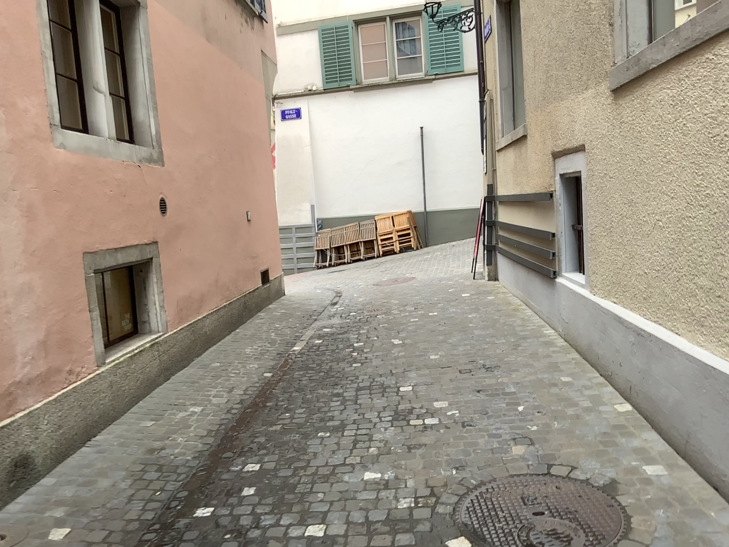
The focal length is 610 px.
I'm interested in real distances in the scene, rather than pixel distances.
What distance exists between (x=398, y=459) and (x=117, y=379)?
218 cm

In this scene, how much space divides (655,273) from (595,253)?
1.03m

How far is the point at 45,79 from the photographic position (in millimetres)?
3637

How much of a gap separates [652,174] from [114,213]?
139 inches

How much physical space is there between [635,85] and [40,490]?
399cm

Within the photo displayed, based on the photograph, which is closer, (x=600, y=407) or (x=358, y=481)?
(x=358, y=481)

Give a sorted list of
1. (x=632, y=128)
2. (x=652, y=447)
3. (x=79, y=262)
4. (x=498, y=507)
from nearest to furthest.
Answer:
(x=498, y=507), (x=652, y=447), (x=632, y=128), (x=79, y=262)

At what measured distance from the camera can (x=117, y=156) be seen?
4551 millimetres

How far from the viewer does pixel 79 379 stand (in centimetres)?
385

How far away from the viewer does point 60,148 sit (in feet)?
12.5

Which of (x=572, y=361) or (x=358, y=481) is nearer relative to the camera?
(x=358, y=481)

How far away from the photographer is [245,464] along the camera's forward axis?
3.51 meters

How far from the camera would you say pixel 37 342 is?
11.5 feet

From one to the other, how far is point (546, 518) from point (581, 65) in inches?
126

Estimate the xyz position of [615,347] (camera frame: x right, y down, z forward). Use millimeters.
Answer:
(1665, 479, 3934)

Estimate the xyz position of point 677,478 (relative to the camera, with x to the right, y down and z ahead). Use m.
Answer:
(1.49, 0.96, 2.83)

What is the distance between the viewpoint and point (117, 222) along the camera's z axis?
4.40 meters

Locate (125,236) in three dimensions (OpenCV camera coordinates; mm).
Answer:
(-1730, -277, 4504)

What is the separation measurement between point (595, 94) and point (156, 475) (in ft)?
12.1

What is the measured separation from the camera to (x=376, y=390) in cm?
461

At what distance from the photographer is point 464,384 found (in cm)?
451

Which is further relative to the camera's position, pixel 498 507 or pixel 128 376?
pixel 128 376

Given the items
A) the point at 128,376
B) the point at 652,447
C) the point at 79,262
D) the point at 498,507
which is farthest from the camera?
the point at 128,376
